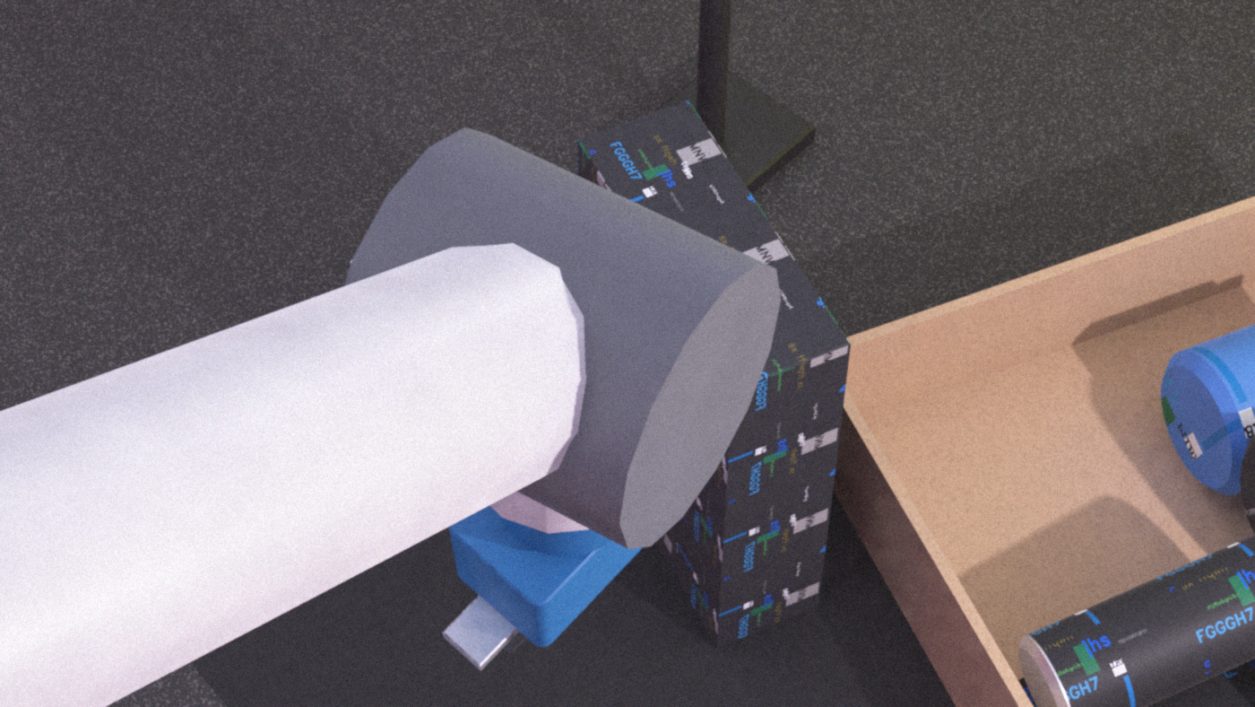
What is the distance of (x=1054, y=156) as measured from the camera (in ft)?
4.744

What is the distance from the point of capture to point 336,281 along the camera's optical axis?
4.559 feet

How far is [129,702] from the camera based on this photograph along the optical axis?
1.231 m

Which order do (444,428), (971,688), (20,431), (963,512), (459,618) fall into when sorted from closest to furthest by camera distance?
(20,431), (444,428), (459,618), (971,688), (963,512)

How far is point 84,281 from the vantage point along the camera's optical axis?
1.389 m

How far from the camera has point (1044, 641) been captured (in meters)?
1.166

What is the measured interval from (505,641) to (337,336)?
26.8 cm

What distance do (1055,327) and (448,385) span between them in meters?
0.826

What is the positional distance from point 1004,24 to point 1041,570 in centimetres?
38.9

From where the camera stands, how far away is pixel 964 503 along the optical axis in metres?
1.298

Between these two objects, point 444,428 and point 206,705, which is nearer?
point 444,428

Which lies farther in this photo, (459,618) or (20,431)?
(459,618)

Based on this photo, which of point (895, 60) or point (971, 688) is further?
point (895, 60)

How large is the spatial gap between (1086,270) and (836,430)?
0.770 feet

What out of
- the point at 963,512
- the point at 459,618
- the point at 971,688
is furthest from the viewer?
the point at 963,512

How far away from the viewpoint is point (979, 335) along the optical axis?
131.1 centimetres

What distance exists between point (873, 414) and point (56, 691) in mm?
905

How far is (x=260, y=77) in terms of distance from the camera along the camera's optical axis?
4.861 ft

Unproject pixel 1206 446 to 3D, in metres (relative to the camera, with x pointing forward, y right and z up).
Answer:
(1.275, 0.296, -0.047)

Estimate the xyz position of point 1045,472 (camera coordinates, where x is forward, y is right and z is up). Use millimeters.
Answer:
(1310, 220, -62)

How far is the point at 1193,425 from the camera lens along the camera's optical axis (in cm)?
128.1

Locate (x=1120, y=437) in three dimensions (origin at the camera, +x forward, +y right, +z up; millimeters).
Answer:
(1323, 261, -44)

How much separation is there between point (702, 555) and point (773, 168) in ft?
0.987
